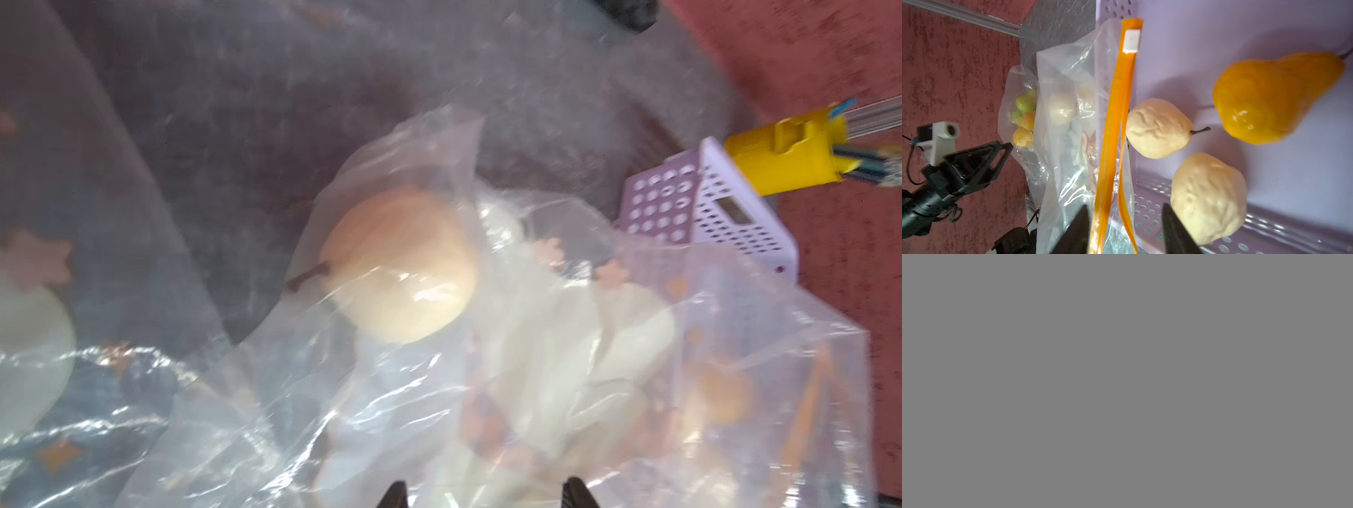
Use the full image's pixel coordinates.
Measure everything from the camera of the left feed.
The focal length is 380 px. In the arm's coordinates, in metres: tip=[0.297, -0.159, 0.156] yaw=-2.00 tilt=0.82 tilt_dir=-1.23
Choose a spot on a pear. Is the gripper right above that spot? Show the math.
Pear: at (400, 267)
Going straight down, the gripper lands at: (328, 396)
Gap right in the image ≈ 0.010 m
Gap up in the image ≈ 0.062 m
Image right, in the arm's axes = (cos(yaw), sin(yaw)) = (cos(-2.00), sin(-2.00)) = (-0.416, -0.909)
Image up, in the arm's axes = (-sin(yaw), cos(yaw)) = (0.909, -0.416)
Move = gap right × image right + gap up × image up = 0.010 × (-0.416, -0.909) + 0.062 × (0.909, -0.416) = (0.052, -0.035) m
Target = tip + move = (0.297, -0.159) + (0.052, -0.035) = (0.349, -0.194) m
Distance to move = √(0.052² + (-0.035)²) = 0.063 m
Lined up (within 0.02 m)? 0.063 ≥ 0.02, so no
